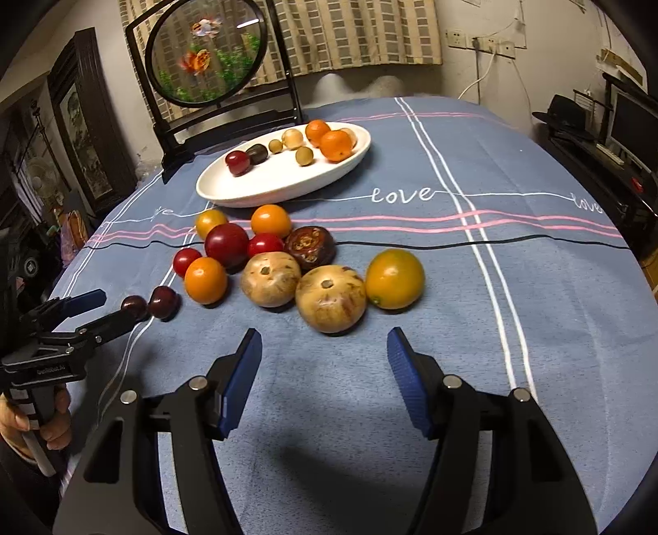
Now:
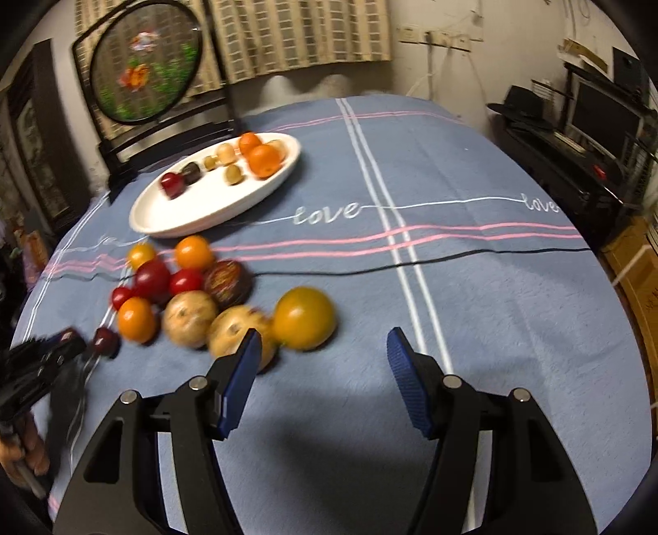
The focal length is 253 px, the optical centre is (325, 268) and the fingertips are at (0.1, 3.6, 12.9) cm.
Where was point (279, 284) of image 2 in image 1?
[363, 252]
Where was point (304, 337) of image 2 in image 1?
[397, 295]
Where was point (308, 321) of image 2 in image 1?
[403, 280]
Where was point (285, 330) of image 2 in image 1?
[380, 287]
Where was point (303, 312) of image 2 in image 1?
[398, 272]
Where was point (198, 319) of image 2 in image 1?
[284, 276]
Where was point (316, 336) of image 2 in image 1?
[408, 294]
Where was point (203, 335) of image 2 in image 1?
[290, 291]
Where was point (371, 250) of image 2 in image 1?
[446, 228]
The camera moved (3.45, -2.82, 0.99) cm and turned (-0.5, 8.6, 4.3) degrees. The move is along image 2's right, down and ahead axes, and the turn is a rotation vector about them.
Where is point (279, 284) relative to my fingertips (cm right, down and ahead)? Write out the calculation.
Same point in image 1: (363, 252)
Lens distortion: small
With the camera's turn undone = (363, 252) rotated by (0.5, -8.6, -4.3) degrees = (323, 249)
Shift in x = 323 − 279 = 44 px
Pixels from centre = 323 − 325 = -2 px
Depth = (focal length × move right − pixels from centre × move ahead) / shift = (253 × 3.45 − (-2) × 0.99) / 44 = (872.85 − (-1.98)) / 44 = 874.83 / 44 = 19.9 cm
Right of the camera = (x − centre x) × depth / focal length = (279 − 325) × 19.9 / 253 = -3.6 cm
Down from the camera = (y − centre y) × depth / focal length = (284 − 268) × 19.9 / 253 = 1.3 cm
Offset = (right, down, depth) − fingertips = (-3.6, 1.3, 19.9) − (0.1, 3.6, 12.9) = (-3.7, -2.3, 7.0) cm
Between the fingers? no
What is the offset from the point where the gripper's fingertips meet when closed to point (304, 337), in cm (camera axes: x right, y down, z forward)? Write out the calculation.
Same point in image 1: (397, 295)
Lens distortion: small
With the camera's turn undone = (397, 295) rotated by (0.5, -8.6, -4.3) degrees = (359, 288)
Shift in x = 359 − 304 = 55 px
Pixels from centre = 359 − 325 = 34 px
Depth = (focal length × move right − pixels from centre × move ahead) / shift = (253 × 3.45 − 34 × 0.99) / 55 = (872.85 − 33.66) / 55 = 839.19 / 55 = 15.3 cm
Right of the camera = (x − centre x) × depth / focal length = (304 − 325) × 15.3 / 253 = -1.3 cm
Down from the camera = (y − centre y) × depth / focal length = (337 − 268) × 15.3 / 253 = 4.2 cm
Offset = (right, down, depth) − fingertips = (-1.3, 4.2, 15.3) − (0.1, 3.6, 12.9) = (-1.4, 0.6, 2.4) cm
Between the fingers? no
